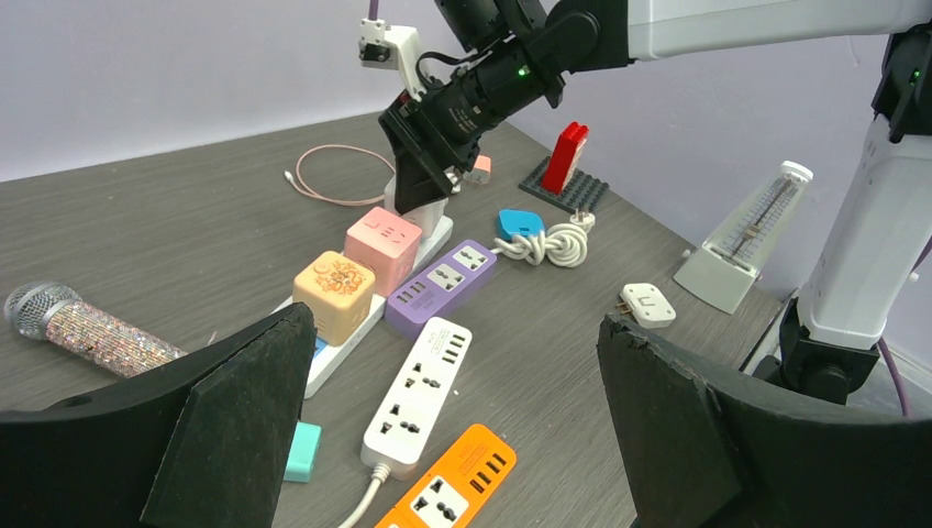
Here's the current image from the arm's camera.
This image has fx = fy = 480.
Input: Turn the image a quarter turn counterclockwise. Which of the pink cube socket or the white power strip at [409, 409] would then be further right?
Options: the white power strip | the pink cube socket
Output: the white power strip
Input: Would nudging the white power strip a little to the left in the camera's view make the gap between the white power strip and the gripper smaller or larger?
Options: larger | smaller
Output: larger
